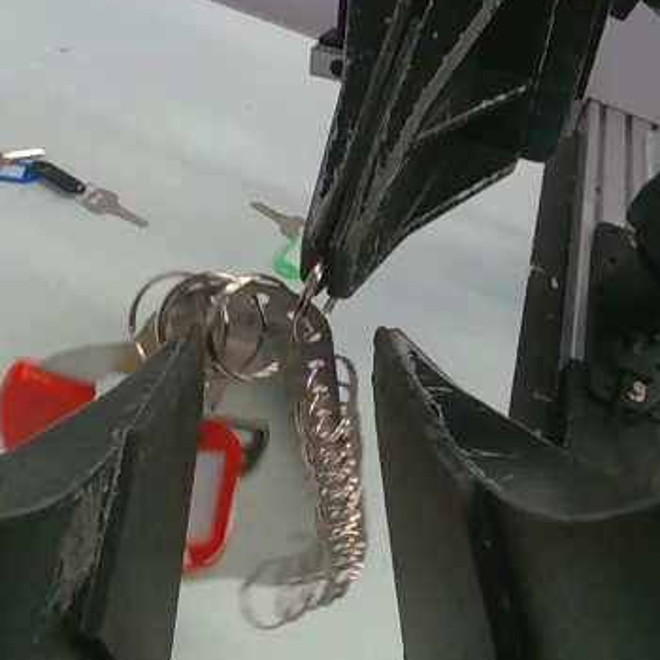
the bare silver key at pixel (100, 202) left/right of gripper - Left
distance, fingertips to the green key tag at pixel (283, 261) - 413 mm
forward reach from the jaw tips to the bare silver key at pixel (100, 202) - 311 mm
